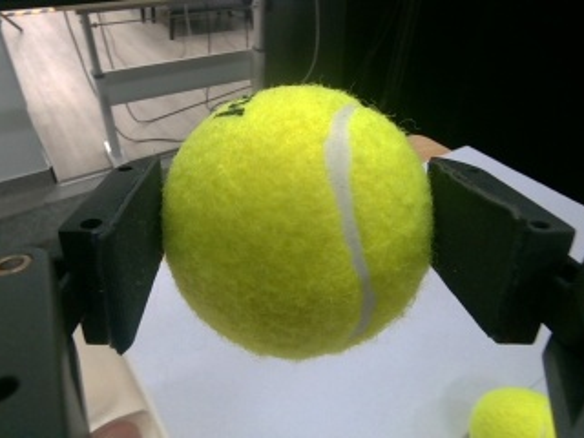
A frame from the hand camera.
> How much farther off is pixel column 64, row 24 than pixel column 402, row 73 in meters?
2.07 m
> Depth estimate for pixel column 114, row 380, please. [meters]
0.30 m
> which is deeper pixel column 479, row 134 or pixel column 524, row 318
pixel column 479, row 134
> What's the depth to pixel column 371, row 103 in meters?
1.80 m
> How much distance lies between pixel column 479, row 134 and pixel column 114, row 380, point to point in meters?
1.47 m
